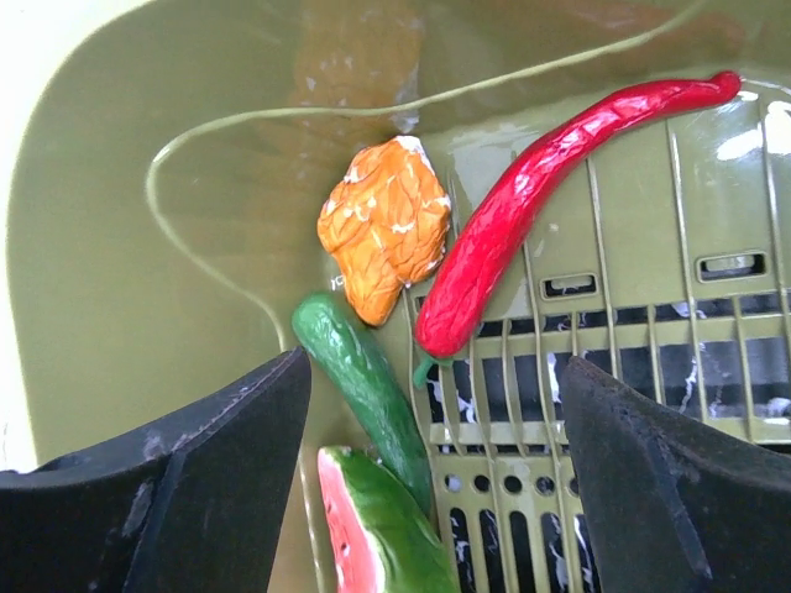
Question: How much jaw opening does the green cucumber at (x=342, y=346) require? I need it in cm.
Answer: 2.5

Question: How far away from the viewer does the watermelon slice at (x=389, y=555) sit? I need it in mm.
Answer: 214

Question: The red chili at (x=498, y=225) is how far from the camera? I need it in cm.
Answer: 21.0

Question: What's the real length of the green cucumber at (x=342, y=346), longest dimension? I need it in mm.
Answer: 107

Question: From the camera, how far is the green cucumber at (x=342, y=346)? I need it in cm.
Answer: 24.5

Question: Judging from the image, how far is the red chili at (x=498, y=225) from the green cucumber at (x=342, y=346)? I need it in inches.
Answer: 3.6

